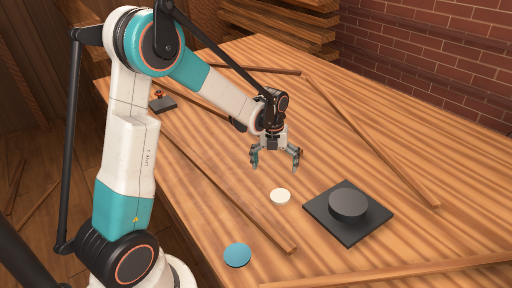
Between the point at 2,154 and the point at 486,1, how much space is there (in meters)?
3.827

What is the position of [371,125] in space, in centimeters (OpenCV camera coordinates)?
(55.2, -8.8, 156.2)

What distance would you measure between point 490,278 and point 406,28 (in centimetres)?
166.5

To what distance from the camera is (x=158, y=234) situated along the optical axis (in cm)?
214.5

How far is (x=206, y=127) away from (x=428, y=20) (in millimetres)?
1488

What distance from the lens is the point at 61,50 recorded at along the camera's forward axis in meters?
3.168

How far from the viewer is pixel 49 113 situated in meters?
3.373

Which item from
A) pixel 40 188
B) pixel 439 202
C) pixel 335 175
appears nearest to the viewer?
pixel 439 202

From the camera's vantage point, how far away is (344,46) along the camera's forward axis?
257.6 centimetres

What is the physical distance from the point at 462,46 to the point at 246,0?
6.043 ft

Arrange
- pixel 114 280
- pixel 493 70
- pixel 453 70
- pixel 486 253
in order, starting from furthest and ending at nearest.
1. pixel 453 70
2. pixel 493 70
3. pixel 486 253
4. pixel 114 280

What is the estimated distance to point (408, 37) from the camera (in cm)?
212.4

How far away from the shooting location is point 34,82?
10.393ft

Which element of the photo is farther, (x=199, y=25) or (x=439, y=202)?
(x=199, y=25)

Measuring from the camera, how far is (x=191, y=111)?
1773 mm

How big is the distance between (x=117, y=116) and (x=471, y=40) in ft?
6.386

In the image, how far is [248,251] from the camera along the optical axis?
1.035 meters

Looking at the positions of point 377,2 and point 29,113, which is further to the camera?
point 29,113

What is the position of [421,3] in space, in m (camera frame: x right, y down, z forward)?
(0.997, -0.847, 1.970)

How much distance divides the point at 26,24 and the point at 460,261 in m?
3.587

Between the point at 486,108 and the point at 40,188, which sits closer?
the point at 486,108

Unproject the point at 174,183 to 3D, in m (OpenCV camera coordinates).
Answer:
(-0.329, 0.160, 1.322)

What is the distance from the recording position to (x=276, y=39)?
104.94 inches
